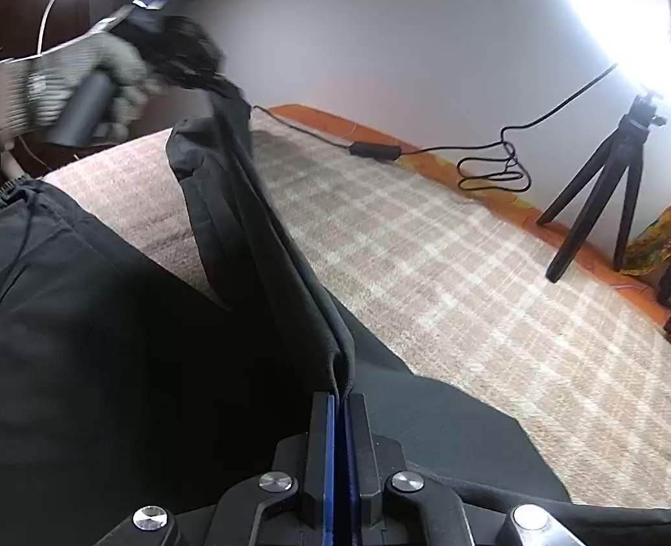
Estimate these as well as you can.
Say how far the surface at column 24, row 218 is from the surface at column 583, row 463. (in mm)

About 548 millimetres.

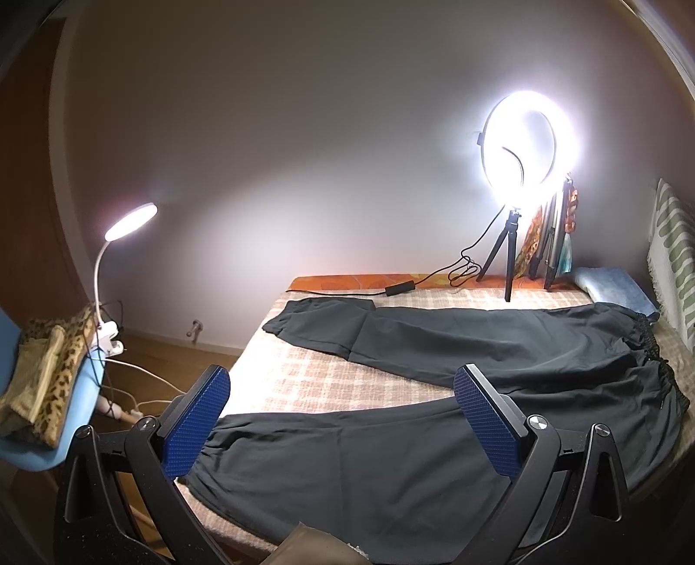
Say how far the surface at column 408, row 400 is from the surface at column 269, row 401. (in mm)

About 195 millimetres.

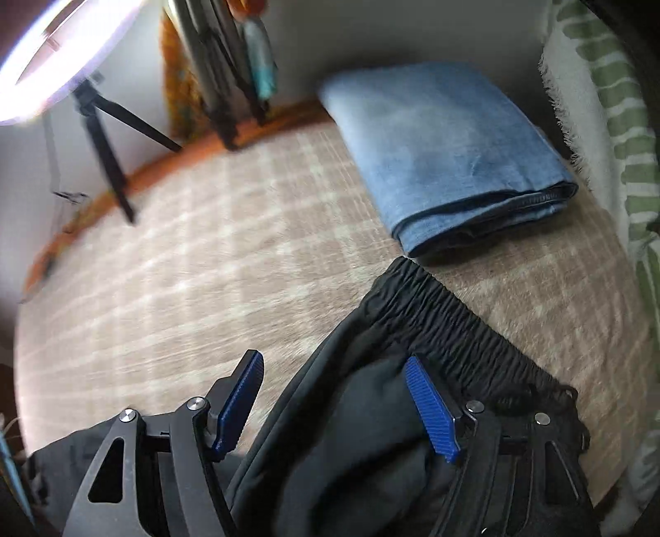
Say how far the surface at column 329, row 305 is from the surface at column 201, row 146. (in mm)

About 280 millimetres.

